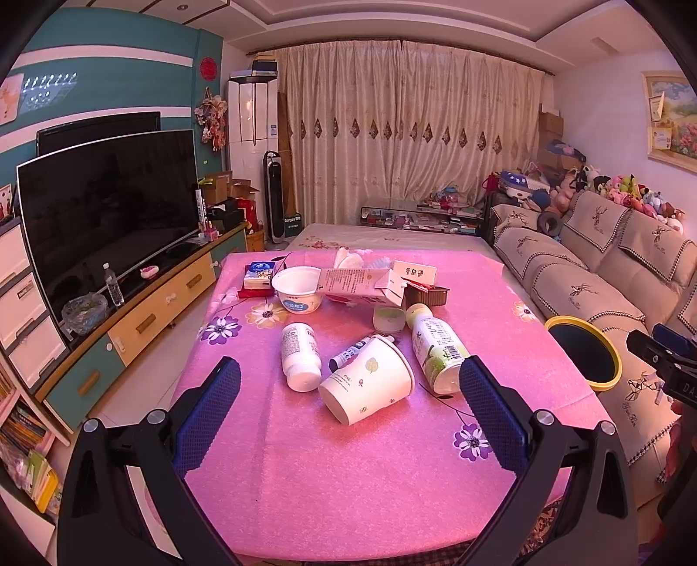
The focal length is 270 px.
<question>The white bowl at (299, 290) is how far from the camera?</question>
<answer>48.1 cm</answer>
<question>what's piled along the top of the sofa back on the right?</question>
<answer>stuffed toys</answer>
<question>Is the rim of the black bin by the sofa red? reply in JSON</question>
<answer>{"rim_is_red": false, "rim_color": "yellow"}</answer>
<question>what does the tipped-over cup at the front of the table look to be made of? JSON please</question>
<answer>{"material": "paper"}</answer>
